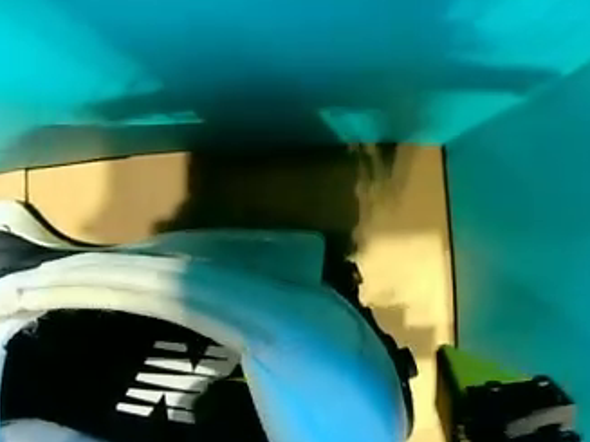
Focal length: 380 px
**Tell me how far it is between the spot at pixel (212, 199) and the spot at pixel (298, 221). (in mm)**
39 mm

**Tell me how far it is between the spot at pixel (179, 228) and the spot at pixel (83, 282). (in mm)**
79 mm

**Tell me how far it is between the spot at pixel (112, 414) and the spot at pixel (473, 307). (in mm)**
150 mm

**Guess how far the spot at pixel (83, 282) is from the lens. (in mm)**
87 mm

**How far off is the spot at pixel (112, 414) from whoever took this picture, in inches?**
4.6 in

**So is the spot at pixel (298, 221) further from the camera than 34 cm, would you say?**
Nope

